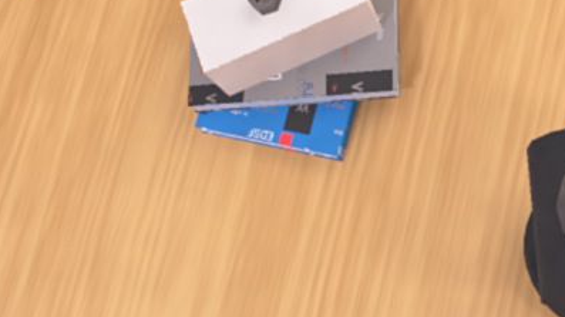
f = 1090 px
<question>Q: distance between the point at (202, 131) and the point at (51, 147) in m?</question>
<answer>About 0.165 m</answer>
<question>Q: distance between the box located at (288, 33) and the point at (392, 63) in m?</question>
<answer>About 0.106 m</answer>
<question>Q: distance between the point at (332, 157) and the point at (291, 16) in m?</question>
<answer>About 0.149 m</answer>
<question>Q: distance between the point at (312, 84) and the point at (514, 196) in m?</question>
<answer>About 0.210 m</answer>
